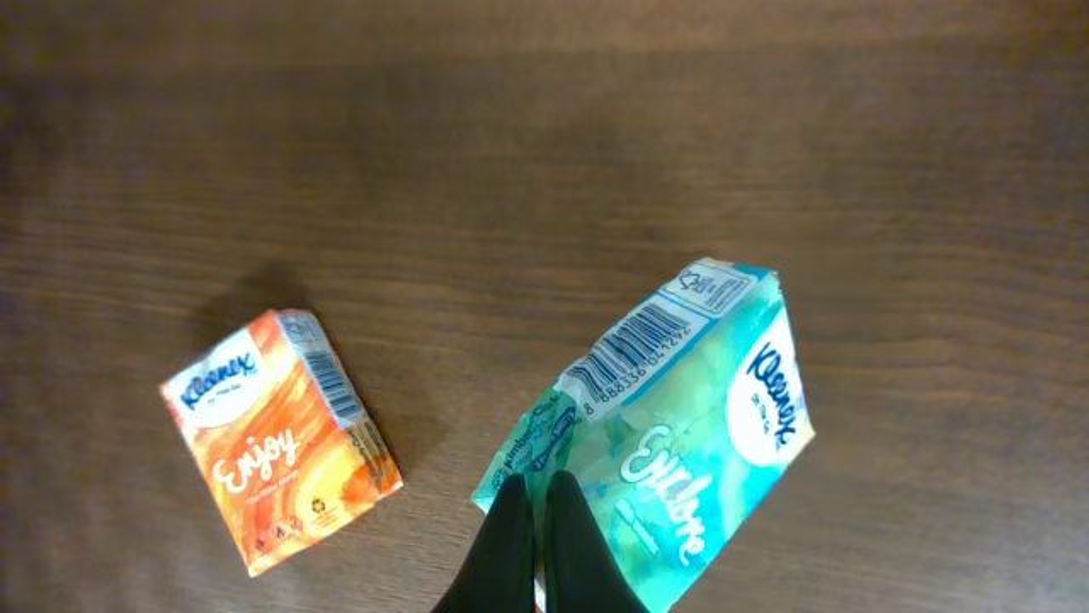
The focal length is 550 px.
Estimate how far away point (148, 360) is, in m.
0.227
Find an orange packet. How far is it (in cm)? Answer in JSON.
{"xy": [278, 428], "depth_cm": 18.2}
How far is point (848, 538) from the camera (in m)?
0.166
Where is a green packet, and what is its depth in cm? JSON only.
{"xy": [671, 418], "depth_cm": 10.2}
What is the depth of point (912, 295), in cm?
16.2
